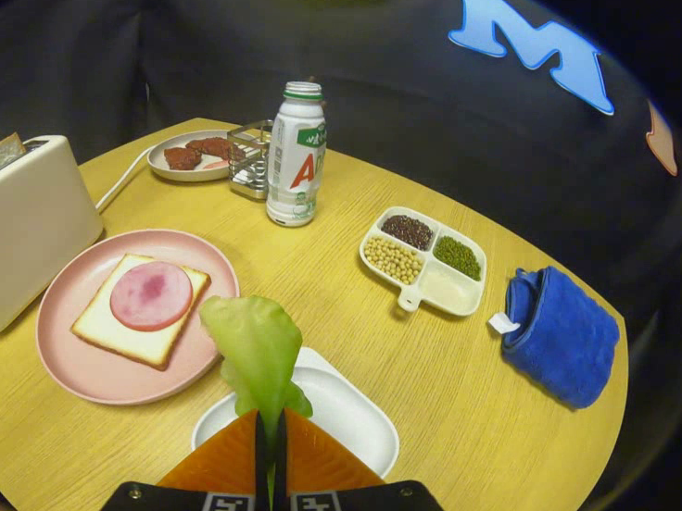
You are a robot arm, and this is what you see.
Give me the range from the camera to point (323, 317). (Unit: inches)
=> 11.2 in
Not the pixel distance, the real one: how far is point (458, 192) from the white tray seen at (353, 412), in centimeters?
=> 52.4 cm
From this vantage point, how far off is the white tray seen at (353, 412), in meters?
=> 0.208 m
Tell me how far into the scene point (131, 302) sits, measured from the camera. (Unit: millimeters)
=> 223 mm
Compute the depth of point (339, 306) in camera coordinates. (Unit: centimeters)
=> 29.9 cm
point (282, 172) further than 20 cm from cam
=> yes
